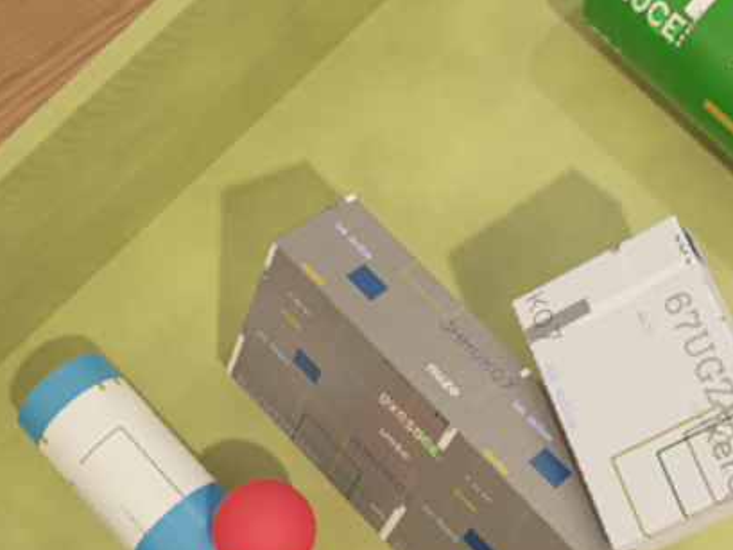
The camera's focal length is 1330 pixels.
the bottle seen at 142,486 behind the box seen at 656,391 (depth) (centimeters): 8
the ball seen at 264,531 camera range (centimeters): 50
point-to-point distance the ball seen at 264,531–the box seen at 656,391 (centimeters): 16
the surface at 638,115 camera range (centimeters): 58
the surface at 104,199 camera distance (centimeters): 56
